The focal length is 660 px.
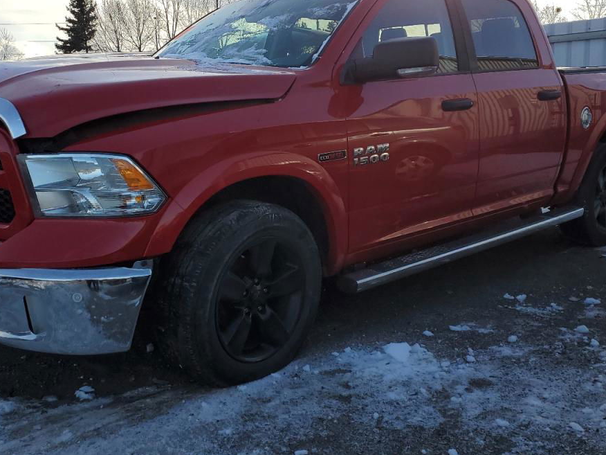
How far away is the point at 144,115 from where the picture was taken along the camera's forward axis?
2.60m

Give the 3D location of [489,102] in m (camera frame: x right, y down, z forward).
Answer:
(1.13, -0.76, 3.98)

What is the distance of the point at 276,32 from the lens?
3.54 m

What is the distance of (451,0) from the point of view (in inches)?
157

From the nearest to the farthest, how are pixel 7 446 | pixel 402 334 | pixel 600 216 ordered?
pixel 7 446, pixel 402 334, pixel 600 216

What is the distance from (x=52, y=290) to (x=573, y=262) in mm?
3987

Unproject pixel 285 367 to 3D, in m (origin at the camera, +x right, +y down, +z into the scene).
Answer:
(-0.08, 0.67, 3.20)

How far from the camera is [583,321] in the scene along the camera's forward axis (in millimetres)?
3878

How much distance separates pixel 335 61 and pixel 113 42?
173ft

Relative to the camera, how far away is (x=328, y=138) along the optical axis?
3102mm

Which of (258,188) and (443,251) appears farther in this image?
(443,251)

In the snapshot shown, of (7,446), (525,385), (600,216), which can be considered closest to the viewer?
(7,446)

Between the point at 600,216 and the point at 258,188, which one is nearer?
the point at 258,188

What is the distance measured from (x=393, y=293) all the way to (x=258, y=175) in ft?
5.87

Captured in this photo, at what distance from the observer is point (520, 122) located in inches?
166

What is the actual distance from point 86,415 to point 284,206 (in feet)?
4.24

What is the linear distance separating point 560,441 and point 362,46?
2.04 m

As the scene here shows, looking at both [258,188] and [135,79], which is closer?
[135,79]

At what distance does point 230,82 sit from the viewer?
2.84 metres

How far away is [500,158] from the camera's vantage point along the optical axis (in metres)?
4.10

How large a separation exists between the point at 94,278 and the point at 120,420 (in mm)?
672

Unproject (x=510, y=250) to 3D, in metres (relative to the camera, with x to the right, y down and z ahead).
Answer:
(1.73, 0.19, 5.53)

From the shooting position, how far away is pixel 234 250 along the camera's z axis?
2.78m
